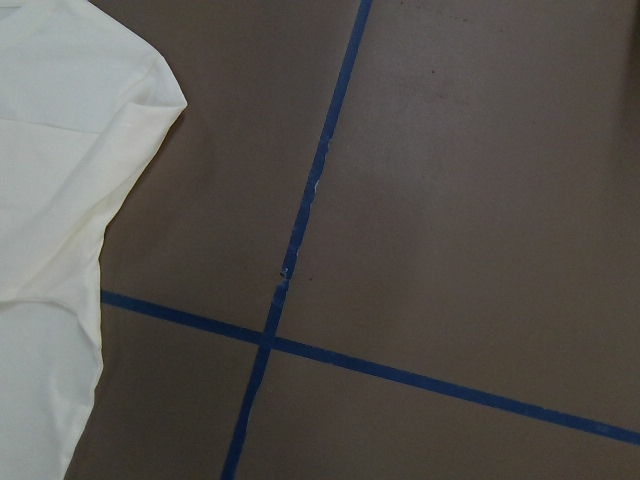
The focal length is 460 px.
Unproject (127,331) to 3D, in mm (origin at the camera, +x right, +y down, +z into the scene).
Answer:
(-154, 74, 367)

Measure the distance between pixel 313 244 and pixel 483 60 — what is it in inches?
8.99

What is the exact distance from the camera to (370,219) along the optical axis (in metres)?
0.390

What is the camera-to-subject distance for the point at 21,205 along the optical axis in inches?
15.01

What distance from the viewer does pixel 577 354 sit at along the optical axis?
379 mm

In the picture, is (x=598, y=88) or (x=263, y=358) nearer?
(x=263, y=358)

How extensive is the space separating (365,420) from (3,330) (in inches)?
11.56

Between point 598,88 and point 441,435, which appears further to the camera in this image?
point 598,88

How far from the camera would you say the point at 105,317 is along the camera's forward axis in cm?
36.8

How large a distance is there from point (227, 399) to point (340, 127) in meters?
0.244

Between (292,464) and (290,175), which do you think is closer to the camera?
(292,464)

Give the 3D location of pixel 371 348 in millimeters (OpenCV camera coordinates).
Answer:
(41, 89, 373)

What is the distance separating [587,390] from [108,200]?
1.367 ft

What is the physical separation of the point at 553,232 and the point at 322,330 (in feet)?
0.702

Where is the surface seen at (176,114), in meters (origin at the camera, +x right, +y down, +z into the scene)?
(-0.120, -0.103, 0.383)

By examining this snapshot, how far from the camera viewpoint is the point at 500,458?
36.4cm

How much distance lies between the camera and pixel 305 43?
414 millimetres

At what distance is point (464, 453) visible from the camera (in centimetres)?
36.4

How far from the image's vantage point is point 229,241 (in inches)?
15.06

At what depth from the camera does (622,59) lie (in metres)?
0.424

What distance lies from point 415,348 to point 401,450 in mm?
79
